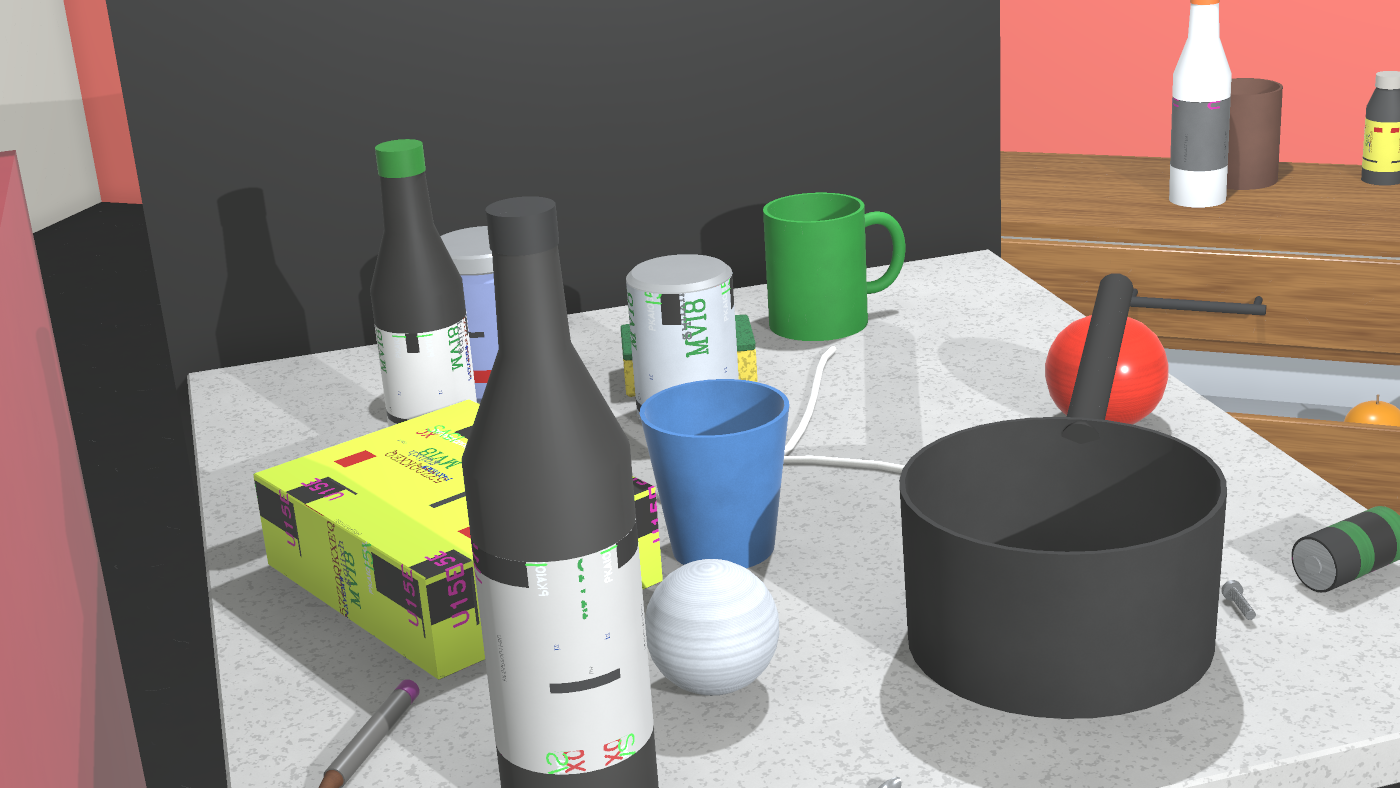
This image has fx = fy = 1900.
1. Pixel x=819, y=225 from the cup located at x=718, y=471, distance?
39.6 cm
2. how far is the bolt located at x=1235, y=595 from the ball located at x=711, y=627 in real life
30.4 cm
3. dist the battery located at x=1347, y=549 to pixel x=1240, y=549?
7.7 cm
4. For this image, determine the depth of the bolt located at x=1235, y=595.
105.7 cm
